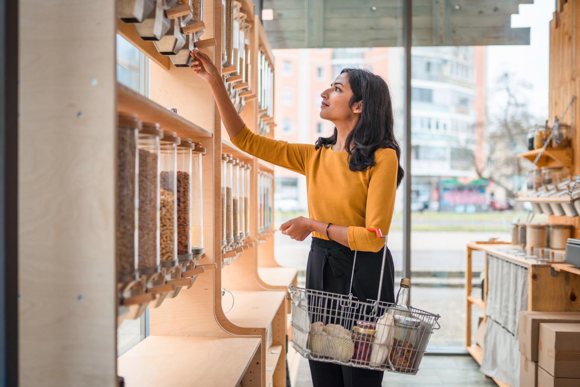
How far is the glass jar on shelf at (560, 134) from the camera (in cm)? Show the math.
Edge pixels: (560, 123), (560, 147)
Actual size: about 17.5 cm
Size in pixels = 147 - 123 = 24 px
Focal length: about 450 px
Distance = focal length * actual size / size in pixels = 450 * 17.5 / 24 = 328.1 cm
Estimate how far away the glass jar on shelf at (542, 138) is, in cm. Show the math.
Edge pixels: (542, 125), (540, 148)
Actual size: about 16.6 cm
Size in pixels = sqrt((542 - 540)^2 + (148 - 125)^2) = 23 px
Distance = focal length * actual size / size in pixels = 450 * 16.6 / 23 = 324.8 cm
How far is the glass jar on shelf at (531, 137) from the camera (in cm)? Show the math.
Edge pixels: (531, 128), (530, 150)
Actual size: about 16.5 cm
Size in pixels = sqrt((531 - 530)^2 + (150 - 128)^2) = 22 px
Distance = focal length * actual size / size in pixels = 450 * 16.5 / 22 = 337.5 cm
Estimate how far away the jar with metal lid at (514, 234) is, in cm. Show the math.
Edge pixels: (515, 223), (515, 244)
Actual size: about 16.0 cm
Size in pixels = 244 - 223 = 21 px
Distance = focal length * actual size / size in pixels = 450 * 16.0 / 21 = 342.9 cm
